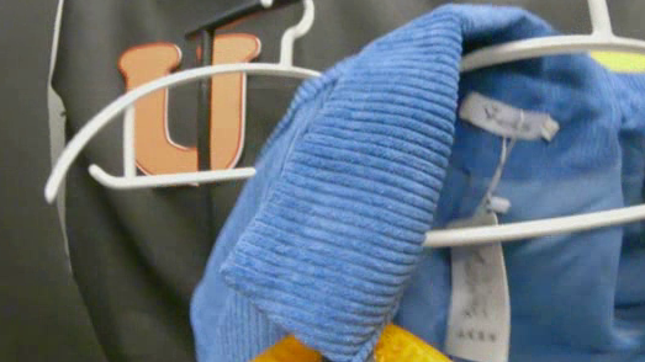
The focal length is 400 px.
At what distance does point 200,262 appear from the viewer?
26.91 inches

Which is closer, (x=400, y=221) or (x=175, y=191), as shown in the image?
(x=400, y=221)

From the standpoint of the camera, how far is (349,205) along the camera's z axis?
0.106 metres

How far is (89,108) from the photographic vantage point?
2.276 feet

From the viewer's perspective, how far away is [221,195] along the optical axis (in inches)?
25.27

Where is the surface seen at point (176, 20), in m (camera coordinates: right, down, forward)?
(-0.275, -0.329, 0.637)

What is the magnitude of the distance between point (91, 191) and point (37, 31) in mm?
394

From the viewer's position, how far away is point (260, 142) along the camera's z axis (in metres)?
0.628

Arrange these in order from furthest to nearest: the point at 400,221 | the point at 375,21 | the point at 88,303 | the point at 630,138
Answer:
the point at 88,303 > the point at 375,21 > the point at 630,138 > the point at 400,221

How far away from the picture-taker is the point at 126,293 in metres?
0.742

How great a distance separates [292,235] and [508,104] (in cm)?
11.9

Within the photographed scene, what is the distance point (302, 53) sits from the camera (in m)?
0.600

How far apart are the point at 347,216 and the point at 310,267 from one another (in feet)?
0.061

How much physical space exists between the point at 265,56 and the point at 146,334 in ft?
2.321

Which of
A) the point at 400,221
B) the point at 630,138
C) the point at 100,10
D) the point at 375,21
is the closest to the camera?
the point at 400,221

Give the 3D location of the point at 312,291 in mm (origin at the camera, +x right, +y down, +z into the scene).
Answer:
(-3, 34, 102)

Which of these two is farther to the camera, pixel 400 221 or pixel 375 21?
pixel 375 21

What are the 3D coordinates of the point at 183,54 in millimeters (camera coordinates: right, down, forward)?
(-253, -250, 639)

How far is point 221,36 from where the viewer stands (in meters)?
0.608

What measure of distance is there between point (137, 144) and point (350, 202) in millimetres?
672

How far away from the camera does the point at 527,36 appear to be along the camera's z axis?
14.4cm

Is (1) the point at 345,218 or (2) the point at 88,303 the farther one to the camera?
(2) the point at 88,303

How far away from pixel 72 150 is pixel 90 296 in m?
0.757
